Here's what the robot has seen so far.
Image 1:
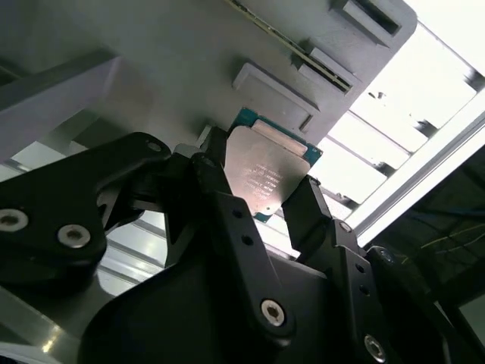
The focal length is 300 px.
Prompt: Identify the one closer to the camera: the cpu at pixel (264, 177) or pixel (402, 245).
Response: The cpu at pixel (264, 177)

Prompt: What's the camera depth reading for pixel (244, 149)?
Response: 13.9 cm

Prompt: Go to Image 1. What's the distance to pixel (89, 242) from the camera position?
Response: 6.2 cm

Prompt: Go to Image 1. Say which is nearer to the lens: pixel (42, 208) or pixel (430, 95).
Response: Pixel (42, 208)

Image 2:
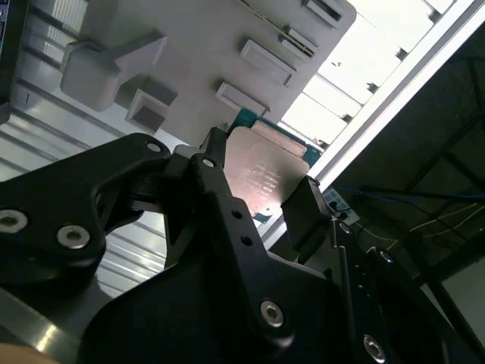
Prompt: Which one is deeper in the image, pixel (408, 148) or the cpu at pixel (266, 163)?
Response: Pixel (408, 148)

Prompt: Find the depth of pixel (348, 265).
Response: 9.2 cm

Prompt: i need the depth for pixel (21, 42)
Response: 29.3 cm

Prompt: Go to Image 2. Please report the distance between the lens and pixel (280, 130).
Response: 13.8 cm

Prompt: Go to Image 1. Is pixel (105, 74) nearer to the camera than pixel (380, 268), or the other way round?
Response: Pixel (380, 268)

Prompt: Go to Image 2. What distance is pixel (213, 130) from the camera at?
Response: 13.9 cm

